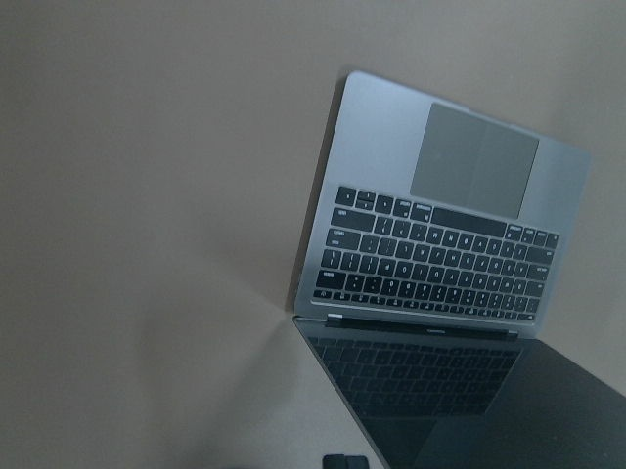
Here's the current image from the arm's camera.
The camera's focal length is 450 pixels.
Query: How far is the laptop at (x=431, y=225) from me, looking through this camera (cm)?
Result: It's roughly 42.9 centimeters from the lens.
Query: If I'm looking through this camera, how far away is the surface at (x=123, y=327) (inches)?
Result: The depth is 13.7 inches.
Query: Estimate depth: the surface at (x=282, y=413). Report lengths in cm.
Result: About 41.8 centimeters.
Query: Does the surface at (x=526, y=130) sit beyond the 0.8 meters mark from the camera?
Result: No
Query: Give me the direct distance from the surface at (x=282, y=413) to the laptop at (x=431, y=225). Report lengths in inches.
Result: Around 8.8 inches, point to point.
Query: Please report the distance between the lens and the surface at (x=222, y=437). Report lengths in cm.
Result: 40.0 centimeters or so.
